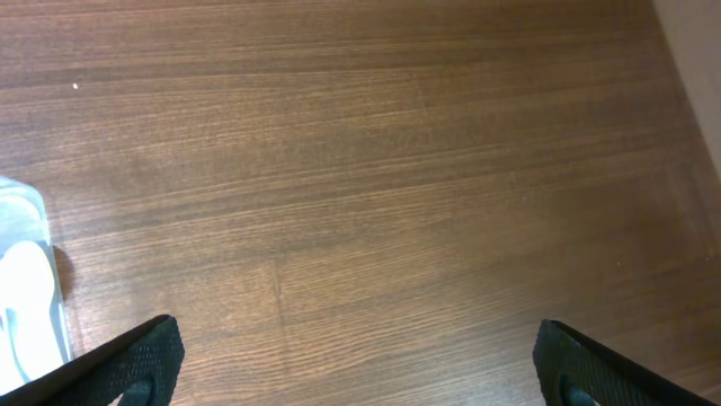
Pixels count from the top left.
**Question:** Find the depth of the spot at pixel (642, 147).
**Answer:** Roughly 39cm.

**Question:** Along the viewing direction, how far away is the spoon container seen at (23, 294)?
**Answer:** I'd estimate 27cm.

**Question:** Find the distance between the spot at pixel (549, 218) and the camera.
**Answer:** The depth is 36cm.

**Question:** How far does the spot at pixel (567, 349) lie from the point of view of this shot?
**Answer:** Somewhere near 8cm.

